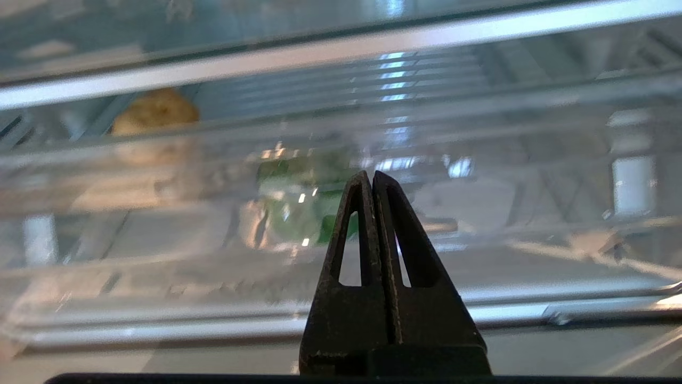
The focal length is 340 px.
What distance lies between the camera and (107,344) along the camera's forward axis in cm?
29.1

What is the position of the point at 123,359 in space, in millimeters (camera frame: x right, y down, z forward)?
(-178, 137, 283)

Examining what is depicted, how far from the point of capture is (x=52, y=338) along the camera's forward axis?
0.297 metres

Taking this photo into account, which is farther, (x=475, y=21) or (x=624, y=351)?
(x=624, y=351)

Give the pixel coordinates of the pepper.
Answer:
[299, 208]

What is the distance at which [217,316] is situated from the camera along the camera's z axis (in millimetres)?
279

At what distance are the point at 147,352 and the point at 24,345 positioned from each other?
0.117 m

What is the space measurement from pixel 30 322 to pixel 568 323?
435mm

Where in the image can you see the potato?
(154, 109)

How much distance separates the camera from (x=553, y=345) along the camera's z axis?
24.9 centimetres

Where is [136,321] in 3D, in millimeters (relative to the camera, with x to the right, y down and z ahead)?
(-169, 107, 286)

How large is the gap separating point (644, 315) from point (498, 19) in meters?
0.244

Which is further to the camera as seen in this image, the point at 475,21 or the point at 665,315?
the point at 665,315

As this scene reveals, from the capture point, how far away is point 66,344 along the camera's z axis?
0.973ft

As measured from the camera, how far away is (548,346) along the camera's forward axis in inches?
9.80

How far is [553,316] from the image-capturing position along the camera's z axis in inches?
10.08

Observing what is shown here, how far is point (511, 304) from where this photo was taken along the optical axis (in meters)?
0.255

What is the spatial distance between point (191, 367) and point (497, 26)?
0.990 feet
